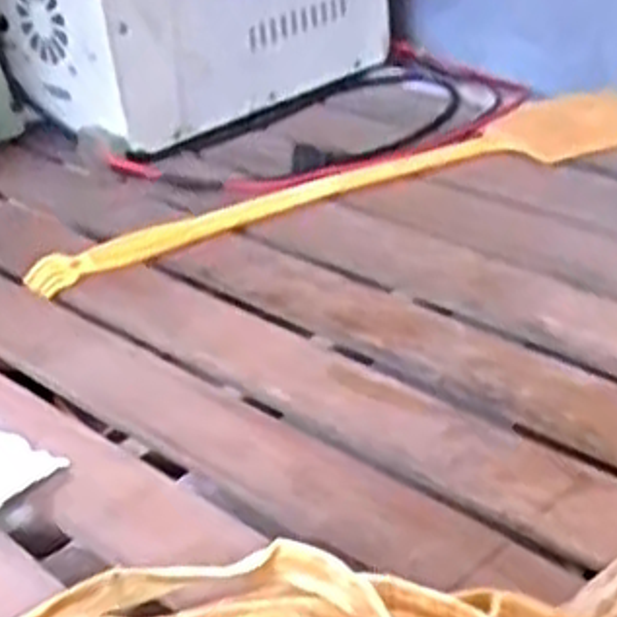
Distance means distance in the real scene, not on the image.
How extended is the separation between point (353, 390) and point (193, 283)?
176mm

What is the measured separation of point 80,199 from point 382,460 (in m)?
0.452

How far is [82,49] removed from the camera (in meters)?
1.039

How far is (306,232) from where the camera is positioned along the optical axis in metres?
0.889

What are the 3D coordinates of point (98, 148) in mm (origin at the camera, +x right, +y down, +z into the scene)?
(-168, -127, 1004)

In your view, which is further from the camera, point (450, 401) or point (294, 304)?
point (294, 304)

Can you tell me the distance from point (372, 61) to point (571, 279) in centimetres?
44.2

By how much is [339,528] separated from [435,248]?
1.003 feet

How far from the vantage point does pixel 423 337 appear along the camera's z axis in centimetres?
75.1

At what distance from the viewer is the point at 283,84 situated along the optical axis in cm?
109.5

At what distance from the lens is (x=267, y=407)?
0.714 meters

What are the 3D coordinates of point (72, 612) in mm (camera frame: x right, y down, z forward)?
(-105, 135, 539)

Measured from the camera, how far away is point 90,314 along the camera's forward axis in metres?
0.844

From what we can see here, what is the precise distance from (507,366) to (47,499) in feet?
0.892

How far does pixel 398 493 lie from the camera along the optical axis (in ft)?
1.969

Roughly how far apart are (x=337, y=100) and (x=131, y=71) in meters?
0.201

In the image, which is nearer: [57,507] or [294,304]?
[57,507]

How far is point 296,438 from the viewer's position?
2.165ft

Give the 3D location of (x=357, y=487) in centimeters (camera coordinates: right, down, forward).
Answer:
(2.5, 9.1, 61.8)

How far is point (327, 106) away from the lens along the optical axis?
1.107 m

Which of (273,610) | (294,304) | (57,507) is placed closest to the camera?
(273,610)

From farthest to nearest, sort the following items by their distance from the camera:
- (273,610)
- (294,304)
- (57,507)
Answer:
(294,304) > (57,507) > (273,610)
